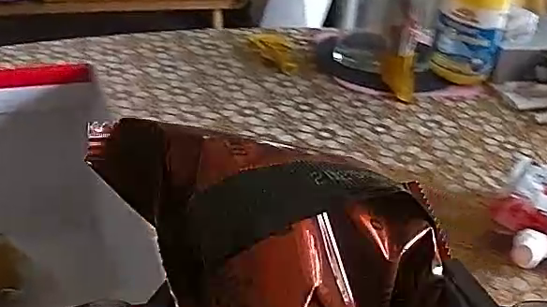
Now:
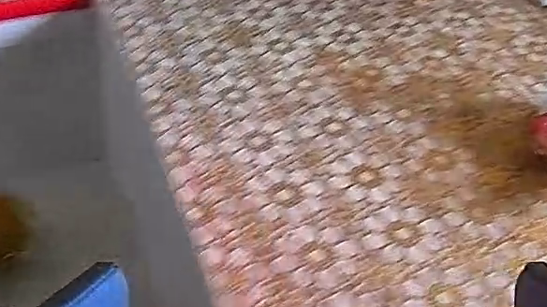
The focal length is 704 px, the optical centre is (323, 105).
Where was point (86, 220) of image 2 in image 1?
[75, 272]
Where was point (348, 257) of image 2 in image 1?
out of view
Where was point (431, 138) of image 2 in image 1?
hidden
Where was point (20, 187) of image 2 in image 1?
[15, 238]
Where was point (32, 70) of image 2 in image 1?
[35, 134]
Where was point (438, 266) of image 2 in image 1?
out of view
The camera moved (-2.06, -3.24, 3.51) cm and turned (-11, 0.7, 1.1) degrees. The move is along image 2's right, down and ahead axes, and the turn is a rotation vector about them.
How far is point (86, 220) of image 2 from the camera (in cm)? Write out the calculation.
In image 1: (75, 272)
Lens distortion: too large to triangulate
Estimated depth ≈ 32.5 cm
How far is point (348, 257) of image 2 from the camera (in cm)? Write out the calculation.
In image 1: out of view, so can't triangulate
Estimated depth ≈ 33.3 cm
